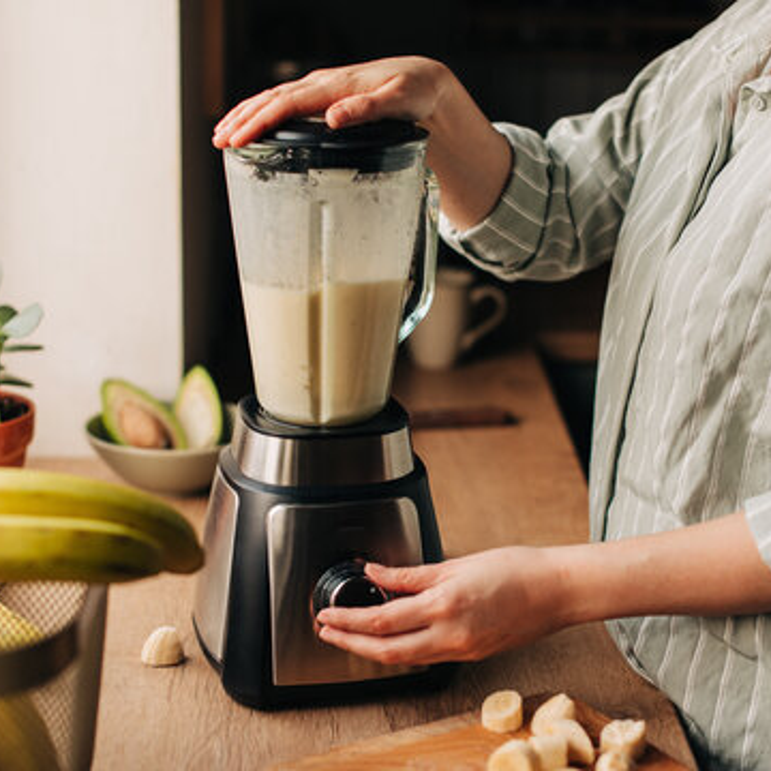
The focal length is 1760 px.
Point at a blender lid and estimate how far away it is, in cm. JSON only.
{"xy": [343, 135], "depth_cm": 115.3}
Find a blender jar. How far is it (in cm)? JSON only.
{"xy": [330, 262], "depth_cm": 119.5}
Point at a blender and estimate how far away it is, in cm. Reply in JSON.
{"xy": [318, 410], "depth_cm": 121.3}
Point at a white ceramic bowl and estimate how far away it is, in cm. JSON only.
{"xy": [155, 463], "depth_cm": 152.2}
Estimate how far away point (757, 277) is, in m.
1.15
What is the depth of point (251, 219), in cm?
121.8
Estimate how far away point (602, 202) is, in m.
1.42
